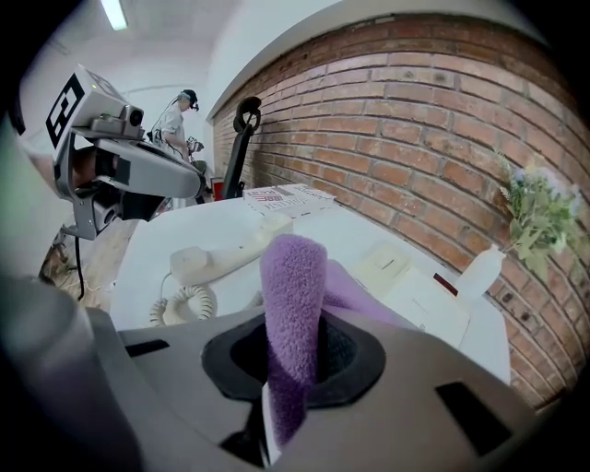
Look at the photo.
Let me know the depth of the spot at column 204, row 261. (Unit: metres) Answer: The camera is 0.147 metres from the spot at column 204, row 261.
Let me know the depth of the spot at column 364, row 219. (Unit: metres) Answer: The camera is 0.417 metres from the spot at column 364, row 219.
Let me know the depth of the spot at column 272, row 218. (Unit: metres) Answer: The camera is 0.248 metres from the spot at column 272, row 218.
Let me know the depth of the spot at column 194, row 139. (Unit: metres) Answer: The camera is 1.049 metres from the spot at column 194, row 139.
